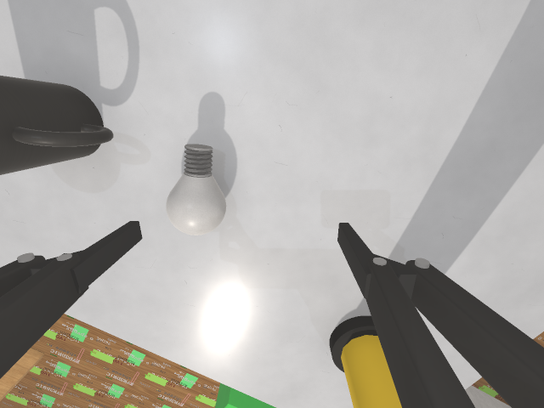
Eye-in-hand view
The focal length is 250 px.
Can you tell if the spot at pixel (176, 303) is more than 52 centimeters away from the camera? (Y/N)
N
is the camera less than 30 centimeters away from the mug at (49, 116)
(Y/N)
Y
Say the depth of the bulb at (196, 195). I need it in centimeters.
22.1 centimeters
